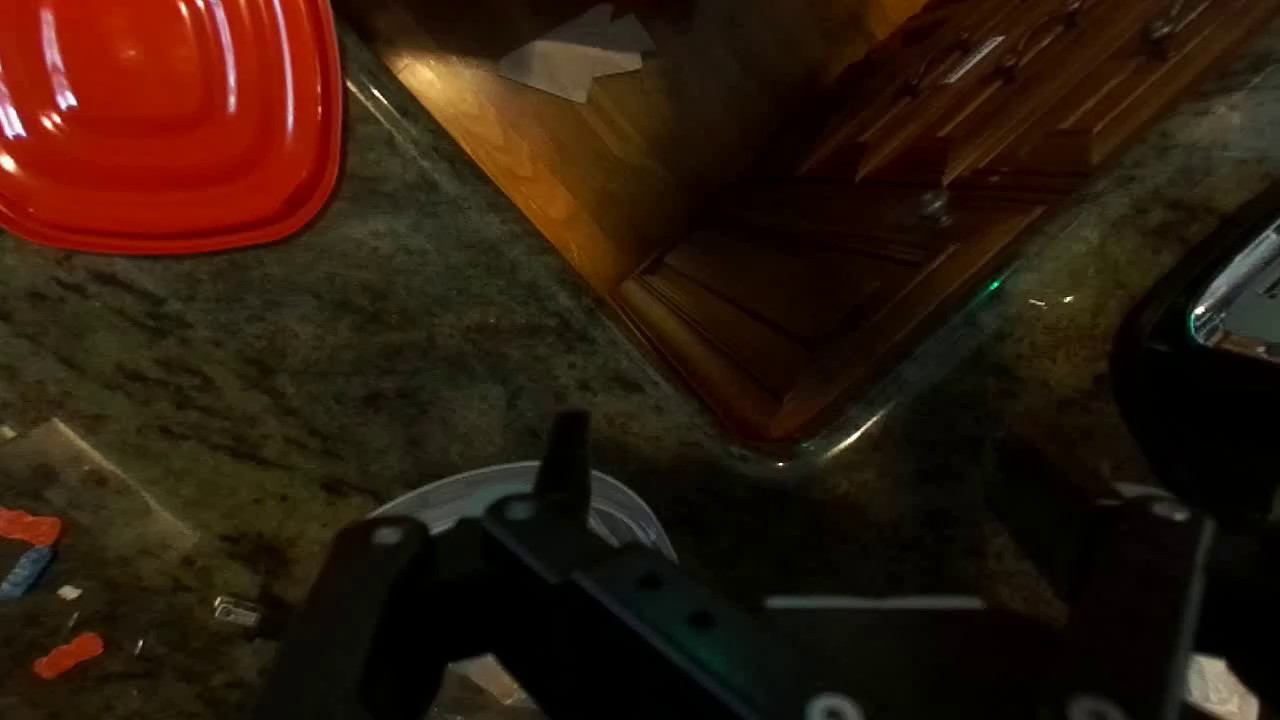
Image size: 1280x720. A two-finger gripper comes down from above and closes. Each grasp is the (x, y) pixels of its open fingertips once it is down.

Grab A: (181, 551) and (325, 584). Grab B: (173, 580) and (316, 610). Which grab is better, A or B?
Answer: B

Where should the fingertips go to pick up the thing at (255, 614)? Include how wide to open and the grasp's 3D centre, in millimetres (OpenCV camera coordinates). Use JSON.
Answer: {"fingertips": [[198, 572], [296, 613]], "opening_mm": 50, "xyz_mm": [-198, 115, 366]}

